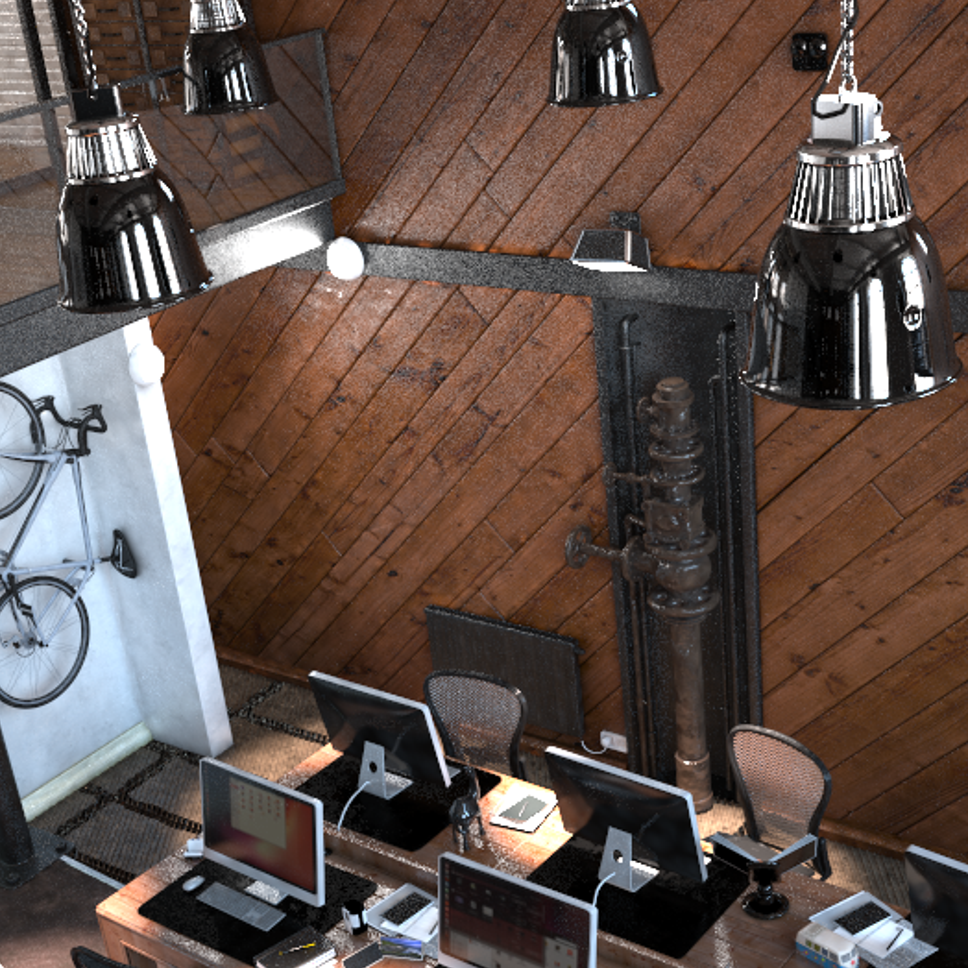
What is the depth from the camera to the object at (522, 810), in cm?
748.9
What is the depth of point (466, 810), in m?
7.234
